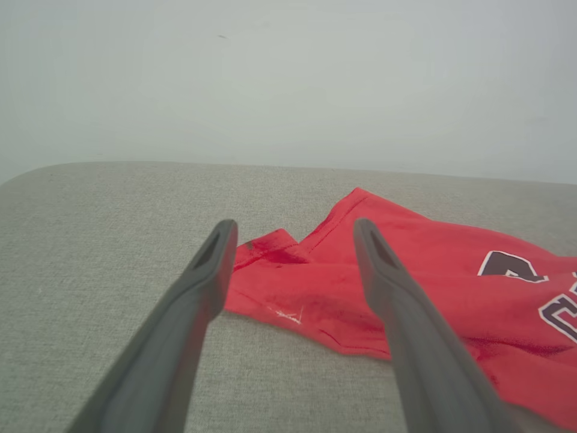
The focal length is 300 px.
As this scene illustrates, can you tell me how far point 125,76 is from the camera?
0.530 meters

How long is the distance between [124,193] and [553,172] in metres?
0.862

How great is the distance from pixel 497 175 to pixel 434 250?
523 millimetres

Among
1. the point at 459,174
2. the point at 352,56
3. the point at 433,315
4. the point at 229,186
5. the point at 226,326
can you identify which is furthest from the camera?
the point at 459,174

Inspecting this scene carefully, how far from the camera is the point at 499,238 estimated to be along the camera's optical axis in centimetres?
26.6

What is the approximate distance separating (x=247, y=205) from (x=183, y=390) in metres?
0.284

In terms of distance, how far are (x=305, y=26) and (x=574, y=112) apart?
584 mm

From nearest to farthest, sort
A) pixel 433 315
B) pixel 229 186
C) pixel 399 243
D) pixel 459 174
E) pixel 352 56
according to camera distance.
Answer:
1. pixel 433 315
2. pixel 399 243
3. pixel 229 186
4. pixel 352 56
5. pixel 459 174

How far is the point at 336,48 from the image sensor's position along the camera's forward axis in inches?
19.81

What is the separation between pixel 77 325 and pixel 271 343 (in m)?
0.139

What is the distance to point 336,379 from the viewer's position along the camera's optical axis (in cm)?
18.8

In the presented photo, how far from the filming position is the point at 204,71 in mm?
525

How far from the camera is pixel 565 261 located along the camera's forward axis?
0.236 m

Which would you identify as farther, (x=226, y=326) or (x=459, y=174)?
(x=459, y=174)

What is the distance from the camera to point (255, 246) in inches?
9.59

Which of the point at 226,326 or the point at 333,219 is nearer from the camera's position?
the point at 226,326

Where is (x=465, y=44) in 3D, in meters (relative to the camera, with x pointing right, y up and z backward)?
(0.317, 0.310, -0.494)

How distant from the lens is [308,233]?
30.2cm

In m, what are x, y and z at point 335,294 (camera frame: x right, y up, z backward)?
(0.032, -0.054, -0.205)

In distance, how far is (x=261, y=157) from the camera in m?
0.615

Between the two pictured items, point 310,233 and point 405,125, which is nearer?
point 310,233

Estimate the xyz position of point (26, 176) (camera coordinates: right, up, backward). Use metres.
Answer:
(-0.371, 0.057, -0.423)

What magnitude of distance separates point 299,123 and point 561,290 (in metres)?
0.483
